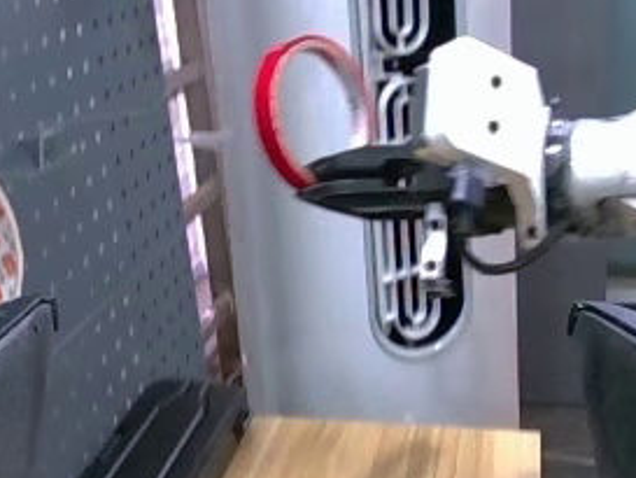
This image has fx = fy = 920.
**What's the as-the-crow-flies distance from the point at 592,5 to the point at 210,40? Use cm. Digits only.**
78.3

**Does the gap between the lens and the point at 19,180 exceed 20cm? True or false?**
true

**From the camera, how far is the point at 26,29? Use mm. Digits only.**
543

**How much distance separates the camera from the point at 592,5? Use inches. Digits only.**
57.5

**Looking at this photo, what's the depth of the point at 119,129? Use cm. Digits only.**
66.7

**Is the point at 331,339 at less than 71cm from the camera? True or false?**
false

